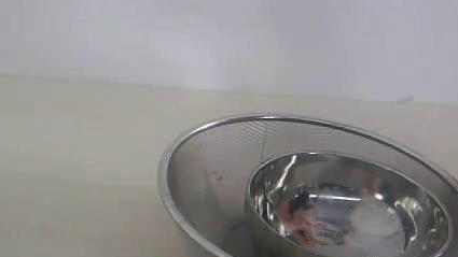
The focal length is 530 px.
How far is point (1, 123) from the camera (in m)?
0.552
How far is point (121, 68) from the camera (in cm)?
66.9
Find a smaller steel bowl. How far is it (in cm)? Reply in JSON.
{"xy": [342, 220], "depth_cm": 31.7}
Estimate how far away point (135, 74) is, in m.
0.675
